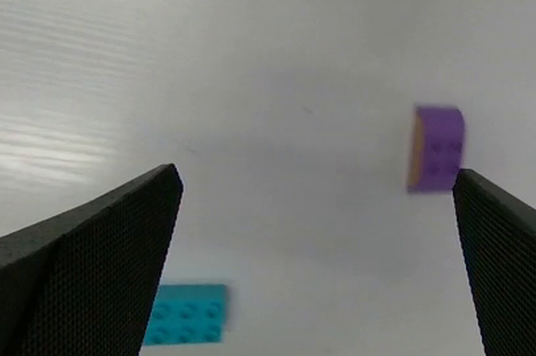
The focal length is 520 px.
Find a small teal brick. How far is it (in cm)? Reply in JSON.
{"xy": [188, 311], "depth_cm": 31.8}
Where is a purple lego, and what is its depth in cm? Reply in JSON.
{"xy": [437, 124], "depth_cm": 34.9}
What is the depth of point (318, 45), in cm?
33.0
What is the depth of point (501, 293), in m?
0.11
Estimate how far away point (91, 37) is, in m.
0.29
